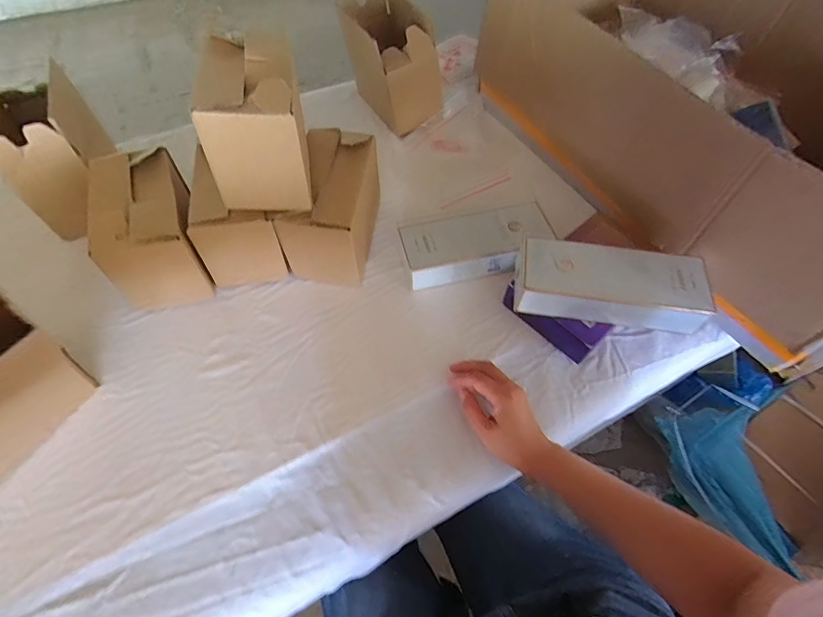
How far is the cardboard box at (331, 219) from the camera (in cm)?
59.9
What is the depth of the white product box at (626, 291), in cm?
50.1
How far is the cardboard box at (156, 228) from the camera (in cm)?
57.3
